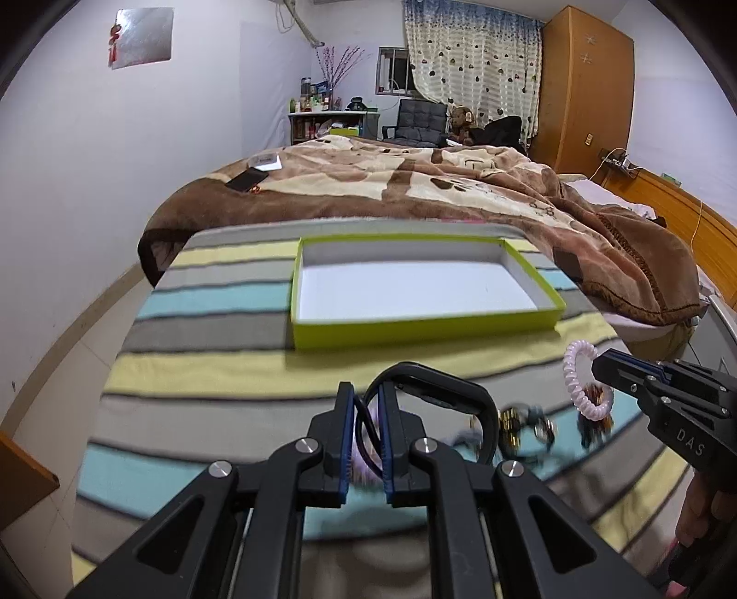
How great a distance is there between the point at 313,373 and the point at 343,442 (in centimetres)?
14.1

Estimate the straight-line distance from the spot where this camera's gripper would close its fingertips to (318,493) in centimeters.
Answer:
7.0

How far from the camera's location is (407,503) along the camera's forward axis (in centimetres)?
6.4

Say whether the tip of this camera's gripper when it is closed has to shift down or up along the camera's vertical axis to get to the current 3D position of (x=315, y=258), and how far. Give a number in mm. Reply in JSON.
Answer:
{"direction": "up", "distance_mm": 104}

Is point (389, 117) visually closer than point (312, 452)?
No

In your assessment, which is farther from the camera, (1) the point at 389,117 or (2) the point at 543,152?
(1) the point at 389,117

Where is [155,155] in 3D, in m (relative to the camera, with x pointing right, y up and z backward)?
(-1.109, 0.849, -1.008)

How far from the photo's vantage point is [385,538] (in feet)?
0.41

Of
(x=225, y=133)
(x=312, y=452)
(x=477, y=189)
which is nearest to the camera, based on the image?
(x=312, y=452)

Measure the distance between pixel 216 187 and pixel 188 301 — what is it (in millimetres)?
594

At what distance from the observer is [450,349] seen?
24.1 cm

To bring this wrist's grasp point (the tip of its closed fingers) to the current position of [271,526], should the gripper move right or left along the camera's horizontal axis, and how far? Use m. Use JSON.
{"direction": "left", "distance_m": 0.019}

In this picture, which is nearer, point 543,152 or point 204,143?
point 204,143

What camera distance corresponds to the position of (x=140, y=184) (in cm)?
99.5

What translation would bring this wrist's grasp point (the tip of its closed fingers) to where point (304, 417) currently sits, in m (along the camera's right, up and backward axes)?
(-0.042, -0.036, -0.057)

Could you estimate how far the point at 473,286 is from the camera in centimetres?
31.5

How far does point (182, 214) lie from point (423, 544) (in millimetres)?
829

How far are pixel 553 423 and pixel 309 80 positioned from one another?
3042 mm

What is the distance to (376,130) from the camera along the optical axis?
215.0 centimetres

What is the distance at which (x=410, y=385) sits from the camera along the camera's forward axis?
123 mm

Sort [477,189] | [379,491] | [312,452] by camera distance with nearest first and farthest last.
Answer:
[312,452], [379,491], [477,189]

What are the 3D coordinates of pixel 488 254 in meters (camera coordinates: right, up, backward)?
(0.174, 0.086, -0.363)

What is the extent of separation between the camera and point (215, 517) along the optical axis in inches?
1.73

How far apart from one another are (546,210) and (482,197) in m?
0.28

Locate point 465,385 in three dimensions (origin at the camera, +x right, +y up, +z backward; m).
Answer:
(0.045, -0.031, -0.118)

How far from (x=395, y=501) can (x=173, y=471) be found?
0.17 m

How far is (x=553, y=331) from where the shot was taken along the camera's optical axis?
0.26 m
